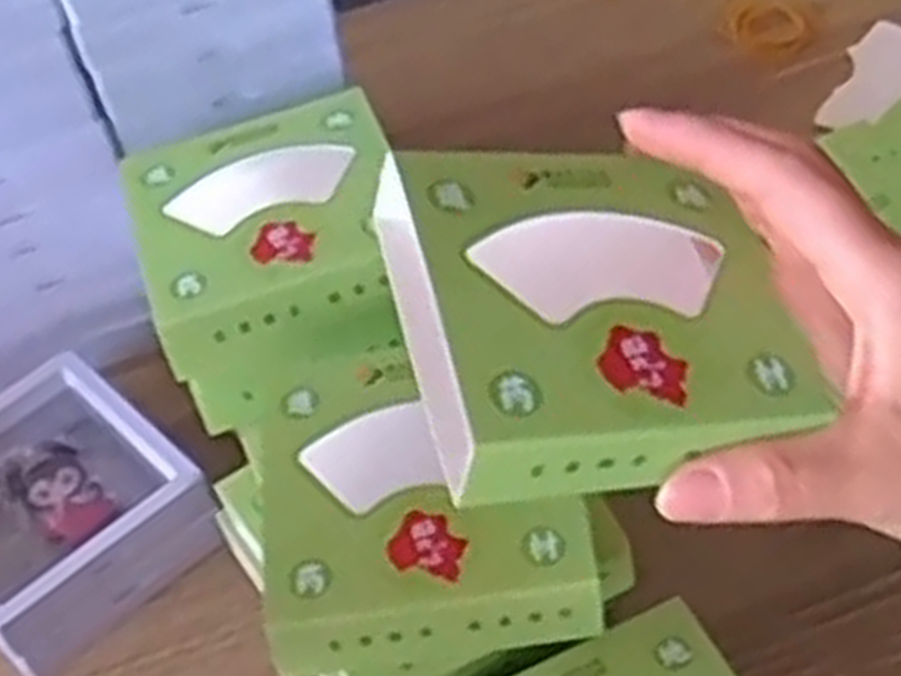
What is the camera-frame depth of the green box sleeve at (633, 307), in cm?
32.8
